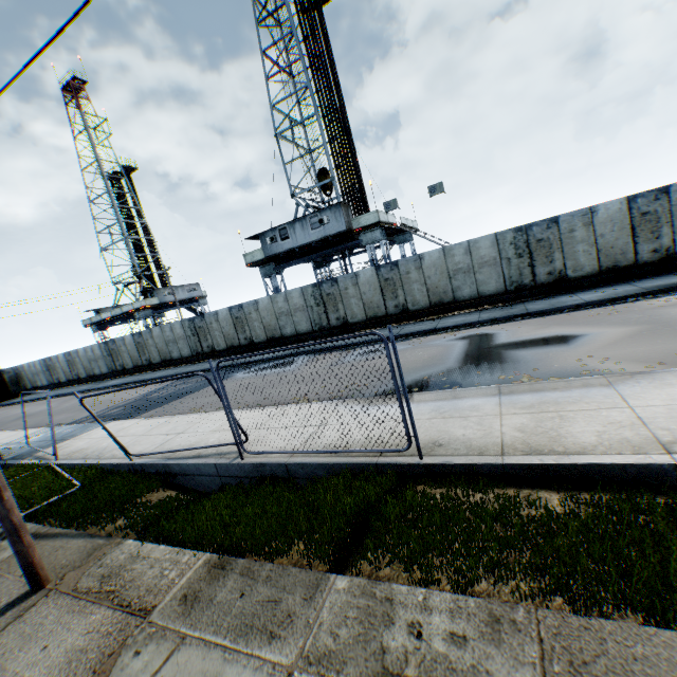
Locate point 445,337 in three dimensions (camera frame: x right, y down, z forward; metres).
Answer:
(4.35, -0.02, 13.73)

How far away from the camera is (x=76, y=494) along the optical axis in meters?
7.57

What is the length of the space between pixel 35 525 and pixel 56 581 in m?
2.70

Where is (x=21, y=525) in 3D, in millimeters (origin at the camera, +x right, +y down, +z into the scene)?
(-4321, 2547, 4617)

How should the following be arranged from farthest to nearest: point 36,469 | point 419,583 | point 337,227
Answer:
point 337,227 > point 36,469 > point 419,583

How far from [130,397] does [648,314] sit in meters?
23.7

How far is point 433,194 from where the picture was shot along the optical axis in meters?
19.5

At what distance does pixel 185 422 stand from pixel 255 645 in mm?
8782

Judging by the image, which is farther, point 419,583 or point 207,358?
point 207,358

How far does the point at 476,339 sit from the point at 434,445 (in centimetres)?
771

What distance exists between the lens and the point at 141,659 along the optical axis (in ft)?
10.8

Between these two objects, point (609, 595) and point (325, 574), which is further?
point (325, 574)

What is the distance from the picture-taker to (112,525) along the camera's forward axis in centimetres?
623

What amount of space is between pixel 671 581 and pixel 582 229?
1561 cm

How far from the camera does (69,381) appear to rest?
34.2 metres

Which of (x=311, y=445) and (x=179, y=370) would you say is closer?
(x=311, y=445)

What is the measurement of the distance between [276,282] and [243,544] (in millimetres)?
24185

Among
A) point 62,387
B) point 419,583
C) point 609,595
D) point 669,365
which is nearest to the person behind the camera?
point 609,595

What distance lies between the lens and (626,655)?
93.4 inches

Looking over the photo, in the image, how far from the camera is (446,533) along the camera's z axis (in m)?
3.82

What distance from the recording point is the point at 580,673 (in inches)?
92.3

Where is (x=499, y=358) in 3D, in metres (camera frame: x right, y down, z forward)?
(4.62, 0.56, 9.69)

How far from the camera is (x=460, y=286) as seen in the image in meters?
17.1
